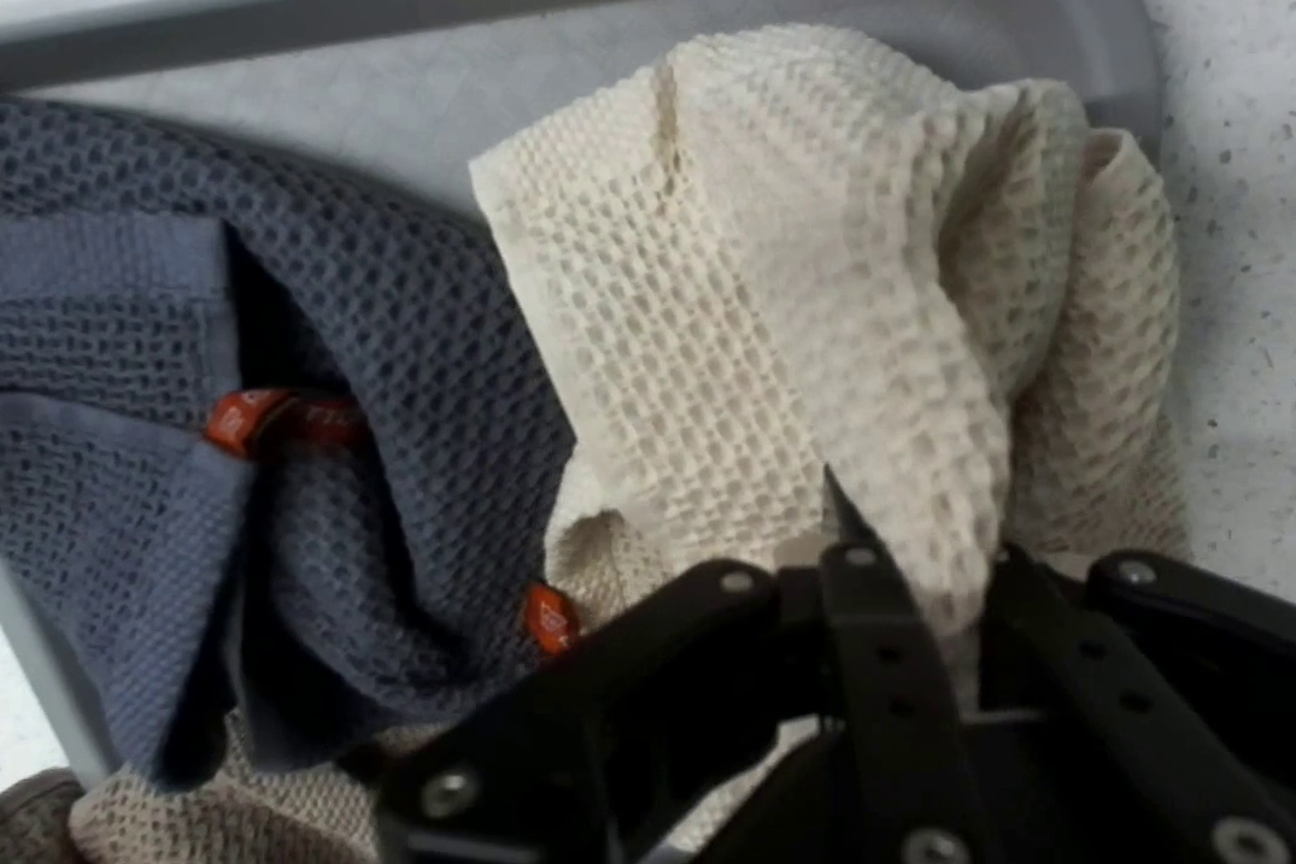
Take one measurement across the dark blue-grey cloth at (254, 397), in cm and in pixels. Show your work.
Actual size ≈ 13.4 cm
Opposite edges: (254, 152), (254, 736)
Size in the image = 736 − 152 = 584 px
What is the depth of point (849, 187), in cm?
13.3
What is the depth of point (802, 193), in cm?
13.8
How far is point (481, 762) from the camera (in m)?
0.087
